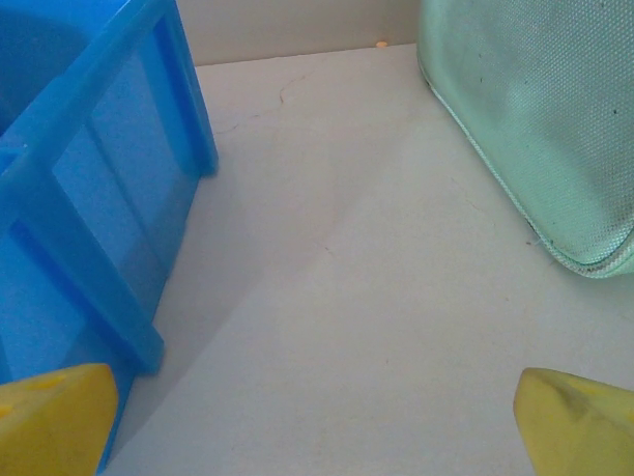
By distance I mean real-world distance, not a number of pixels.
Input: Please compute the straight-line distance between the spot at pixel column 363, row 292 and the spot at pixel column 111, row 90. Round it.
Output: 14cm
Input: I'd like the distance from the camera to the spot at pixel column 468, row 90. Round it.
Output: 26cm
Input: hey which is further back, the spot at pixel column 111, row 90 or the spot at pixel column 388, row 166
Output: the spot at pixel column 388, row 166
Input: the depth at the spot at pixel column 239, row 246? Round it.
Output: 23cm
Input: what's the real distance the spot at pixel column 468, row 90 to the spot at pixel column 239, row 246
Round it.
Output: 18cm
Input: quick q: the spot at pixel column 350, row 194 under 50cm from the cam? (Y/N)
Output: Y
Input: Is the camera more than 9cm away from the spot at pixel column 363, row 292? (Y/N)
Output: Y
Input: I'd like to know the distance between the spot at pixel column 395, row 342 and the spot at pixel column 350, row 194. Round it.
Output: 10cm
